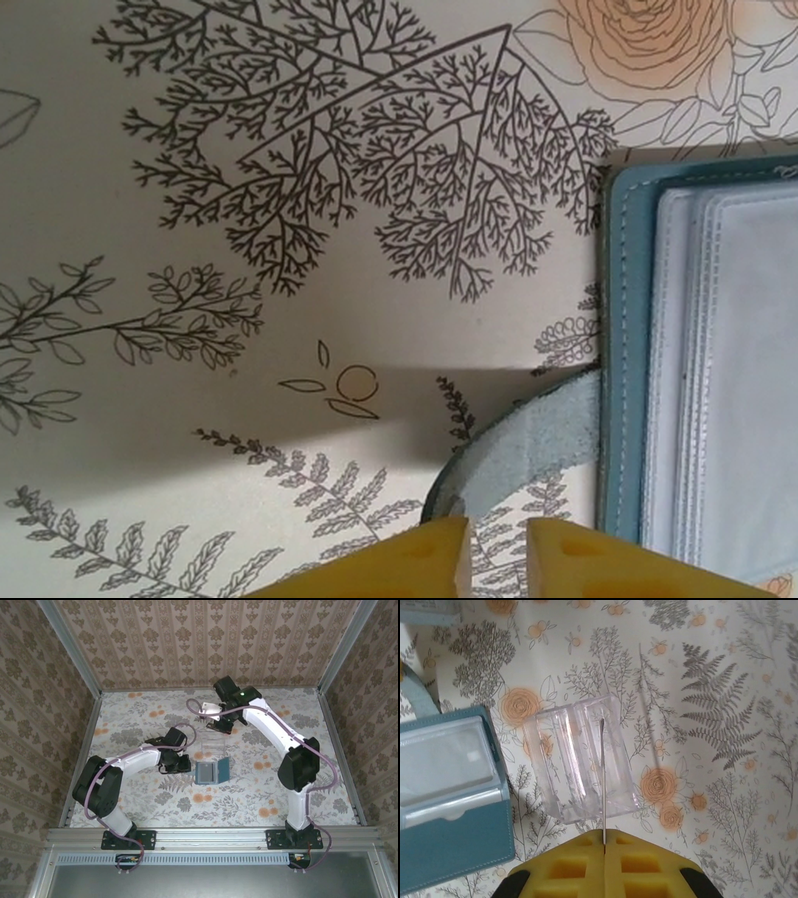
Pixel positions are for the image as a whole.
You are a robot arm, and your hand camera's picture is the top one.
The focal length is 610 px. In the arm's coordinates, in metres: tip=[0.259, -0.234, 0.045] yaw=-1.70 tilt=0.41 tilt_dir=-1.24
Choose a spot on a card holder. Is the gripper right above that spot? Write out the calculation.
Card holder: pixel (626, 353)
Going straight down, the gripper lands at: (449, 466)
Error right in the image ~ 0.038 m
Error up in the image ~ 0.019 m
Image right, in the arm's axes = (cos(yaw), sin(yaw)) = (cos(-1.70), sin(-1.70)) = (-0.129, -0.992)
Image up, in the arm's axes = (-sin(yaw), cos(yaw)) = (0.992, -0.129)
Move = error right * image right + error up * image up = 0.038 * (-0.129, -0.992) + 0.019 * (0.992, -0.129) = (0.014, -0.040) m
Goal = tip + move = (0.259, -0.234) + (0.014, -0.040) = (0.273, -0.274) m
Length of the move = sqrt(0.014**2 + (-0.040)**2) = 0.042 m
Lined up (within 0.02 m)? 0.042 >= 0.02, so no
